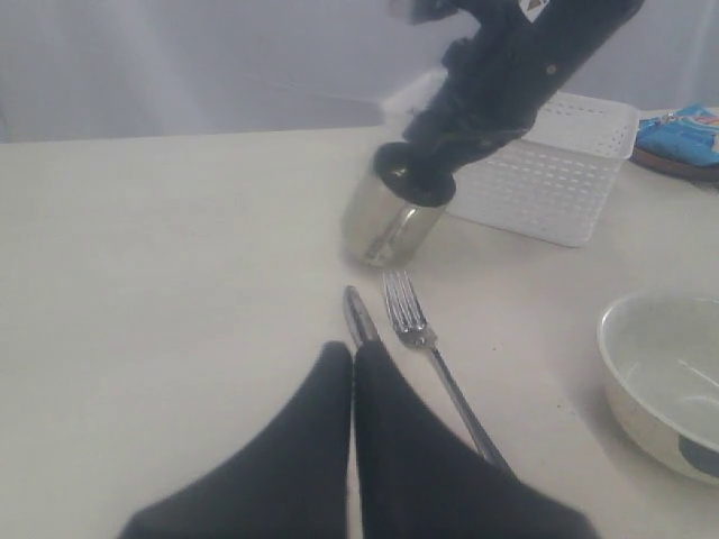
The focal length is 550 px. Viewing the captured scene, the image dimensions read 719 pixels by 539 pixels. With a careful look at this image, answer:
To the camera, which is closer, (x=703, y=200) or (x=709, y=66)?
(x=703, y=200)

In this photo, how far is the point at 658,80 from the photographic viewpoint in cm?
104.1

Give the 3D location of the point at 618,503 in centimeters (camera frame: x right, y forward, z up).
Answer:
(13.5, 28.9, -13.4)

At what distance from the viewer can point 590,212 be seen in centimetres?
47.3

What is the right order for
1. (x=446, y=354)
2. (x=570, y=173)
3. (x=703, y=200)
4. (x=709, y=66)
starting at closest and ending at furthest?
(x=446, y=354) < (x=570, y=173) < (x=703, y=200) < (x=709, y=66)

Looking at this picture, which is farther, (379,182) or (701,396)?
(379,182)

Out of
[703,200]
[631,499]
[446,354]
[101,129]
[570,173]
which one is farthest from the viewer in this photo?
[101,129]

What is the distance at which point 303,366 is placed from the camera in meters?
0.367

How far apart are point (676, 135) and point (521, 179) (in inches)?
10.64

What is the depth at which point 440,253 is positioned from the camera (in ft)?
1.597

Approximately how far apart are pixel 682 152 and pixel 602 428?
41.6cm

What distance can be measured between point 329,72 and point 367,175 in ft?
1.508

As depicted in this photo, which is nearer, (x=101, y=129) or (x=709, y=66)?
(x=101, y=129)

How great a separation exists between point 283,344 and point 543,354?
0.589ft

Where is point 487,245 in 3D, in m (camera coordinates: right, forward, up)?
(0.117, 0.500, -0.001)

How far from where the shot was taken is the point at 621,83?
101.9 cm

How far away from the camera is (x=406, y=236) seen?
42.7 centimetres

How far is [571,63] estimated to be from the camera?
343 millimetres

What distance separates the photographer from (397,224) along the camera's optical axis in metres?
0.419

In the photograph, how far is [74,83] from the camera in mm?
736

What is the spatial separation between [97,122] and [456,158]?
57.6cm

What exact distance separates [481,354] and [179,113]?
59.6 cm

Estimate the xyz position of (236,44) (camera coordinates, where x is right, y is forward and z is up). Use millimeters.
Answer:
(-168, 771, 278)
